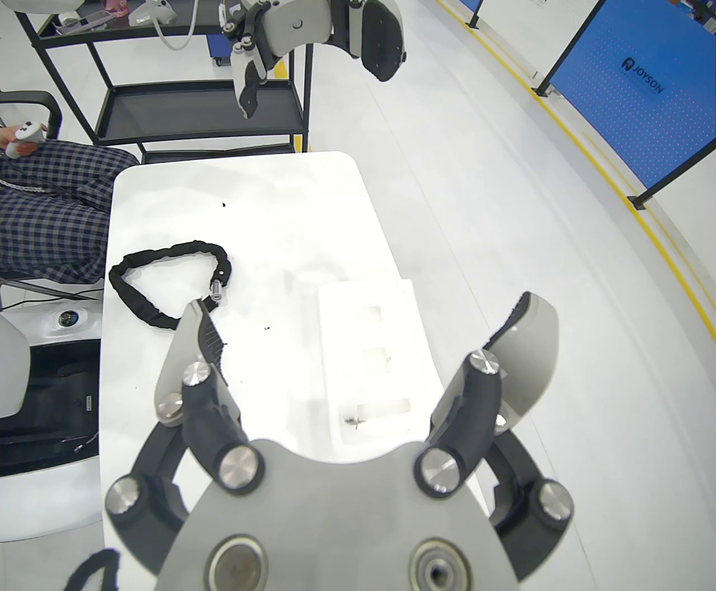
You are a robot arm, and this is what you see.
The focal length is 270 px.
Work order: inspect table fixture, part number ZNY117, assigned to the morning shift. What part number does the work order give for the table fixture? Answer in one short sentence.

The part number given is ZNY117.

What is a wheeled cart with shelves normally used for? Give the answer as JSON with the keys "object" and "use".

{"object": "shelf cart", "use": "storing and moving tools or supplies"}

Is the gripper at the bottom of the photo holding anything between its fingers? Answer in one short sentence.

No, the gripper's fingers are open and nothing is held between them.

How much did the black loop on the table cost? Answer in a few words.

Can't tell from the photo.

what depth is the spot at 141,351 at
In inches, please.

18.1 inches

